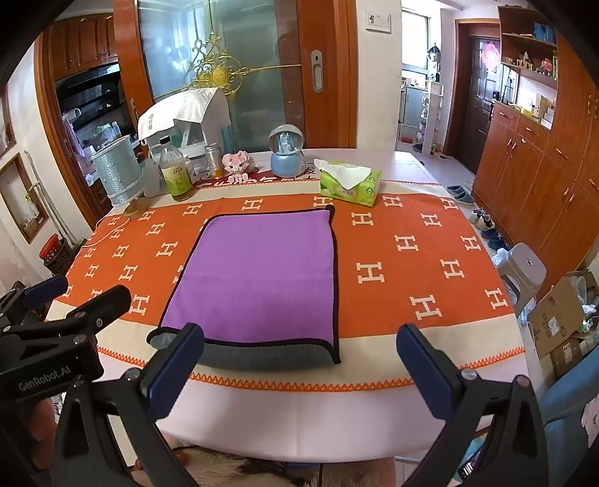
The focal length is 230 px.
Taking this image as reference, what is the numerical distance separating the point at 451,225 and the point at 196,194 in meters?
0.709

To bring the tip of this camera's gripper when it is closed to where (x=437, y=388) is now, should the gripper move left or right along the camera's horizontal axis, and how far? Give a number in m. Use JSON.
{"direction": "right", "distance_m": 0.053}

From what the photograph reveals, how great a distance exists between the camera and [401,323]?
1.056 feet

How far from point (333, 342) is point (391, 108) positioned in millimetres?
813

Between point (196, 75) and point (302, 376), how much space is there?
100.0 cm

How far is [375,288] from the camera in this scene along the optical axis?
1.216 ft

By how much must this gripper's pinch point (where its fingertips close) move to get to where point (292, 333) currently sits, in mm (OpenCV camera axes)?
(-12, 75, 195)

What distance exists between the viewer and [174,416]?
0.235 m

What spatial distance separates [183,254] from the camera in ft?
1.503

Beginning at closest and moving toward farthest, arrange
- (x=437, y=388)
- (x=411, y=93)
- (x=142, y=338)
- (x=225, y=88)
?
1. (x=437, y=388)
2. (x=142, y=338)
3. (x=225, y=88)
4. (x=411, y=93)

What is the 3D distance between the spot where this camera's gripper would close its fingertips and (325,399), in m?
0.199

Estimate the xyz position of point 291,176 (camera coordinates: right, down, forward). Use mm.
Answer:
(-27, -236, 638)

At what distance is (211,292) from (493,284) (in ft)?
1.821

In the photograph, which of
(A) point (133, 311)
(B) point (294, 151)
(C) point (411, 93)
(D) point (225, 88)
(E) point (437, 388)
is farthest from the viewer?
(C) point (411, 93)

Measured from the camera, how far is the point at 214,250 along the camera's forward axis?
0.448 metres

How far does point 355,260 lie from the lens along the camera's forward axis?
0.416m

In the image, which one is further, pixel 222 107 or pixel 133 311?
pixel 222 107

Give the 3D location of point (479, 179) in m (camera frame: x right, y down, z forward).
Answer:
(1.760, -0.766, 1.636)

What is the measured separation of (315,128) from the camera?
30.29 inches

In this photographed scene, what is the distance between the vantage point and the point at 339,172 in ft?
1.648

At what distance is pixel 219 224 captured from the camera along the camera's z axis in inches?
19.84

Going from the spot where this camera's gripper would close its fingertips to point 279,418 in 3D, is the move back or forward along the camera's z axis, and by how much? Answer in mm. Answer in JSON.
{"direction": "forward", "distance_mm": 114}

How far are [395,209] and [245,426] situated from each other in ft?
1.745

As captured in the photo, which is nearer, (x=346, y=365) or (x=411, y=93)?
(x=346, y=365)

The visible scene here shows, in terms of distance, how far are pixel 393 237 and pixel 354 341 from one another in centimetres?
24.4

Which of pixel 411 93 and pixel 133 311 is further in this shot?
pixel 411 93

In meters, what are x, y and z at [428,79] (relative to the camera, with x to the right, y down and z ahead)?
(1.697, -2.359, 1.984)
